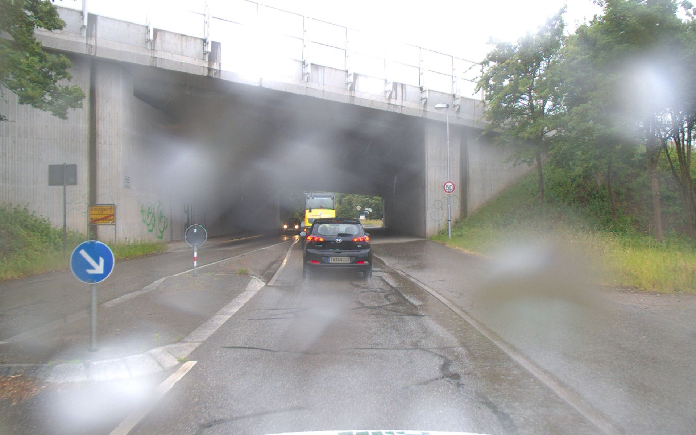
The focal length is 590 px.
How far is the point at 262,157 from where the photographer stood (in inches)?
2134

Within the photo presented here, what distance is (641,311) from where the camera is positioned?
9155mm

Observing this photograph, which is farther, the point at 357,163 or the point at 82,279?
the point at 357,163

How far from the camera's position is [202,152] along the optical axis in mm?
37822

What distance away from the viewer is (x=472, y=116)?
1384 inches

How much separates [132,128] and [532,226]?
18361 mm

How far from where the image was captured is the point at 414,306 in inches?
389

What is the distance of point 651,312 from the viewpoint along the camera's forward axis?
29.5ft

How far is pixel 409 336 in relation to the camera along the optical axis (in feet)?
24.7

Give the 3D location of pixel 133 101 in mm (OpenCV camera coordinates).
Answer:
(-9816, -4791, 26153)

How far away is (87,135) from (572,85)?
70.7ft

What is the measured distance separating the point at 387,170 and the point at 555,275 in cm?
4806

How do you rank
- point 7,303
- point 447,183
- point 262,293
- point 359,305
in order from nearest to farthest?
point 7,303
point 262,293
point 359,305
point 447,183

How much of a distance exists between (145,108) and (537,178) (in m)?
22.6

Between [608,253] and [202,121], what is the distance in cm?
2602

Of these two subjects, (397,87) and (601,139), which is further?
(397,87)

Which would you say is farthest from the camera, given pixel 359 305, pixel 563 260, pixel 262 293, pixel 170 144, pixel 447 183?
pixel 170 144

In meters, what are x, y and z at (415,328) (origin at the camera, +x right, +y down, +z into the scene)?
(0.86, 1.53, 8.16)

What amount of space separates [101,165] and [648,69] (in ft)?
67.4

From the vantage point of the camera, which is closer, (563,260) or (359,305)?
(359,305)

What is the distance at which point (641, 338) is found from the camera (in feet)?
23.6

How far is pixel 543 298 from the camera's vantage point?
1037cm

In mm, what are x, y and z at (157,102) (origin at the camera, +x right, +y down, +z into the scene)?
(-9883, -5384, 29545)
